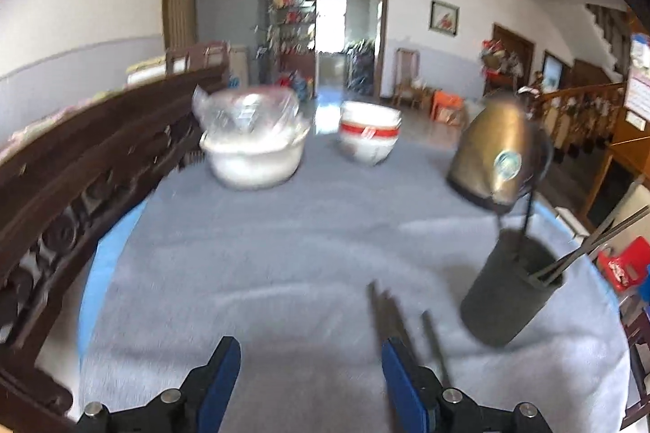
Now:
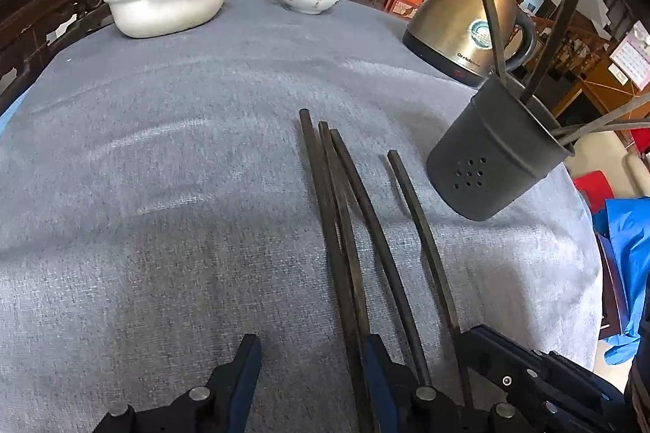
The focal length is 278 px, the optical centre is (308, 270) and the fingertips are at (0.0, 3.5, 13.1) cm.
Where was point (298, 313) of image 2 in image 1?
[363, 423]
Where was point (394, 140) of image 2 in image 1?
[437, 295]
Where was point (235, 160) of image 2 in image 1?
[327, 319]
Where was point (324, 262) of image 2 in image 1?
[384, 389]
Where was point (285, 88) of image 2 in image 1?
[357, 259]
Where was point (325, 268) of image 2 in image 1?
[384, 393]
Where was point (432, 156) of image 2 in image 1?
[464, 301]
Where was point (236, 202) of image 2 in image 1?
[329, 348]
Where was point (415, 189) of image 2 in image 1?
[450, 332]
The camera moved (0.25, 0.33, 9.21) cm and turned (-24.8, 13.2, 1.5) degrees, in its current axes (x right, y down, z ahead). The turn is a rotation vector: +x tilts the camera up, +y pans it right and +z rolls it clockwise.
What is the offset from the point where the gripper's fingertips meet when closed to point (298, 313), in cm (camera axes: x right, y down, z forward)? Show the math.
Match in image 1: (363, 423)
Lens distortion: too large to triangulate
Depth by eye: about 13.3 cm
Right of the camera = (x - centre x) * depth / focal length = (298 - 308) * 13.3 / 278 = -0.5 cm
Down from the camera = (y - centre y) * depth / focal length = (313 - 270) * 13.3 / 278 = 2.1 cm
From the fingertips = (right, down, depth) - fingertips = (-0.5, 2.1, 13.3) - (0.0, 3.5, 13.1) = (-0.5, -1.4, 0.2) cm
Between the fingers? maybe
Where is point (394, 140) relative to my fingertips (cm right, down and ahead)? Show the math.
Match in image 1: (437, 295)
Lens distortion: too large to triangulate
Depth by eye: about 19.7 cm
Right of the camera: about 6.9 cm
Down from the camera: about -10.4 cm
From the fingertips = (right, down, depth) - fingertips = (6.9, -10.4, 19.7) - (0.0, 3.5, 13.1) = (6.9, -13.9, 6.6) cm
Between the fingers? no
